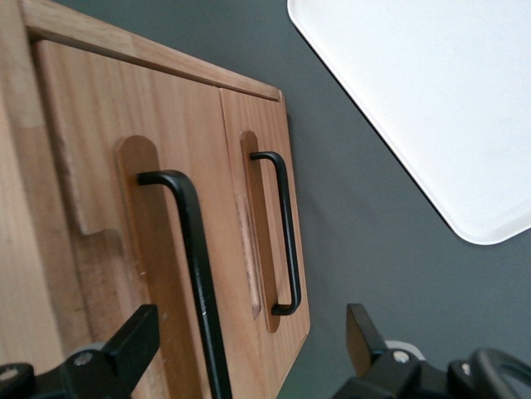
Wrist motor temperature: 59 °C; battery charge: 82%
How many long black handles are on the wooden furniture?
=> There are two long black handles.
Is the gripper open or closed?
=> The gripper is open.
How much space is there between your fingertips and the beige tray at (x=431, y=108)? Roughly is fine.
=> 0.32 m
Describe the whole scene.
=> A light wooden cabinet with black handles stands on a plain dark grey surface. Part of a white, tray-like object with a rounded corner is at the upper right. Black gripper parts show along the bottom edge.
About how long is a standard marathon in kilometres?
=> About 42 kilometres
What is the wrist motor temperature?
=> 59 °C
